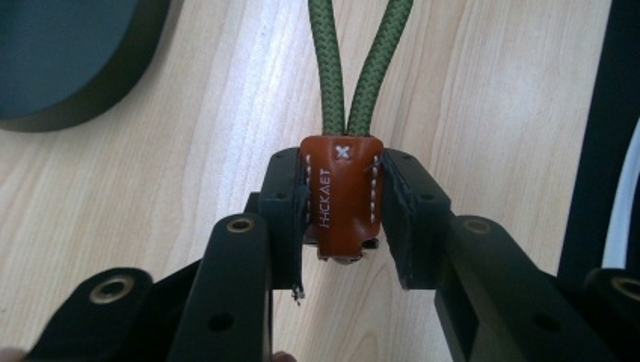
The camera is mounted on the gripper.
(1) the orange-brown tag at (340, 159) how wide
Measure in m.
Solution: ~0.020 m
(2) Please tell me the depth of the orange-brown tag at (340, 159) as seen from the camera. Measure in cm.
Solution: ~9.4 cm
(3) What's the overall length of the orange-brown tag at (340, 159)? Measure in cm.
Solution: ~3.6 cm
